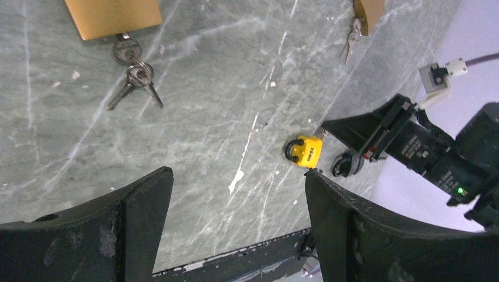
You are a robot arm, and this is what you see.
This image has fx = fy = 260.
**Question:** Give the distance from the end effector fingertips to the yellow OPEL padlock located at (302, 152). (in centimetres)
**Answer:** 24.7

